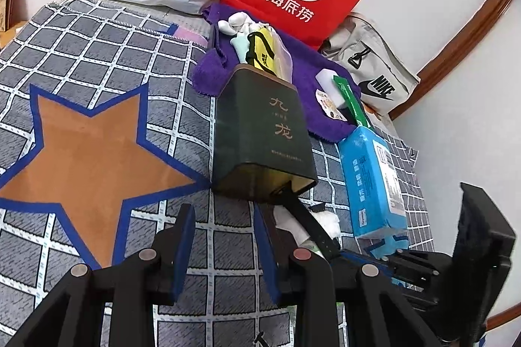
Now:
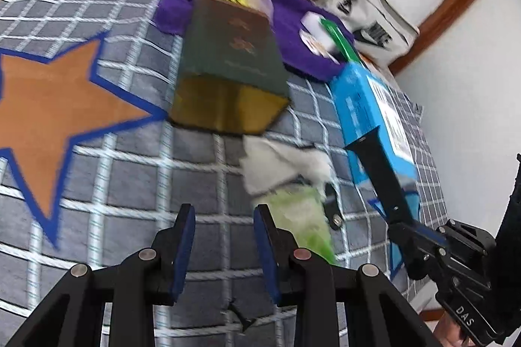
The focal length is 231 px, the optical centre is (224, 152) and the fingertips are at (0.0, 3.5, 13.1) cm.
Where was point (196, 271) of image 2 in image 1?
[236, 313]
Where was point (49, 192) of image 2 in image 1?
[107, 251]
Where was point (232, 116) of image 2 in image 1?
[262, 183]
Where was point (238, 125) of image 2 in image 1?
[266, 191]
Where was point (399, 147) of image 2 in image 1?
[394, 204]
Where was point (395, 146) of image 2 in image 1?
[391, 204]
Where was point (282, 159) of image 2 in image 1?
[301, 224]
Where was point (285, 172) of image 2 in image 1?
[304, 235]
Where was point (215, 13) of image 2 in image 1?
[255, 89]
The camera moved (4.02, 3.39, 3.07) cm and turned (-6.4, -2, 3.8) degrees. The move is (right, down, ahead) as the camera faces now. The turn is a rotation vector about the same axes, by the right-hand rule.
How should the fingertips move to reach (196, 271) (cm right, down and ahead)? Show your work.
Match in image 1: (236, 313)
Lens distortion: too large to triangulate
Depth by eye ≈ 13.5 cm
Right of the camera ≈ -1.8 cm
Down from the camera ≈ 7.8 cm
From the fingertips = (right, down, depth) - fingertips = (-1.8, 7.8, 13.5) - (0.0, 3.5, 13.1) = (-1.8, 4.3, 0.4) cm
Would the fingertips close on that exact spot? no
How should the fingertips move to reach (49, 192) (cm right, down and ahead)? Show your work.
Match in image 1: (107, 251)
Lens distortion: too large to triangulate
Depth by eye ≈ 11.8 cm
Right of the camera ≈ -11.5 cm
Down from the camera ≈ 2.6 cm
From the fingertips = (right, down, depth) - fingertips = (-11.5, 2.6, 11.8) - (0.0, 3.5, 13.1) = (-11.5, -0.9, -1.3) cm
Would the fingertips close on that exact spot? no
